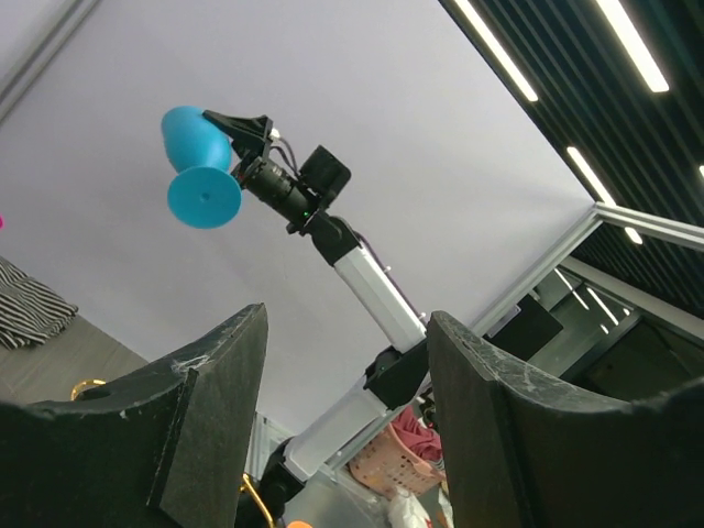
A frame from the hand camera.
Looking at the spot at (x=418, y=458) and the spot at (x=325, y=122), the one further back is the spot at (x=418, y=458).
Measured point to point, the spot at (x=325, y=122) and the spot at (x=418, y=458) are 83.8 cm apart.
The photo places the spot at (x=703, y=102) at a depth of 237.7 cm.
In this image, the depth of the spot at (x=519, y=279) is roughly 105.0 cm.
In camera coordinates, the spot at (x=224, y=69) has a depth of 80.1 cm.
